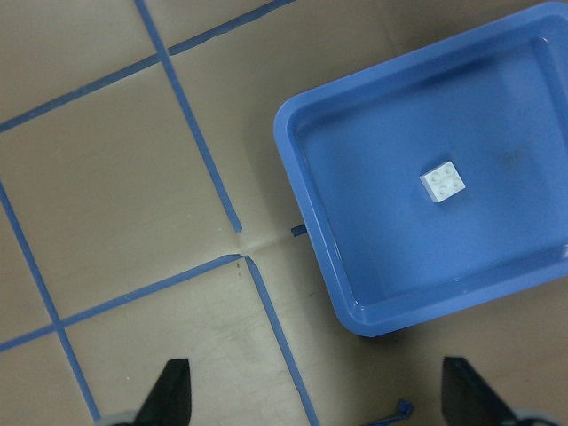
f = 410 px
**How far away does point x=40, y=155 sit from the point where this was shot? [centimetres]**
It's roughly 47.3 centimetres from the lens.

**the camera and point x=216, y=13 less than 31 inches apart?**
yes

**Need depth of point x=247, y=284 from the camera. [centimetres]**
The camera is 46.9 centimetres from point x=247, y=284.

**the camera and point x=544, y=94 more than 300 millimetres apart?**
yes

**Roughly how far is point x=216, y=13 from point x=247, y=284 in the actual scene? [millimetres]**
Roughly 304 millimetres in a straight line.

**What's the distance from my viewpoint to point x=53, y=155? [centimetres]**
It's roughly 47.2 centimetres from the lens.

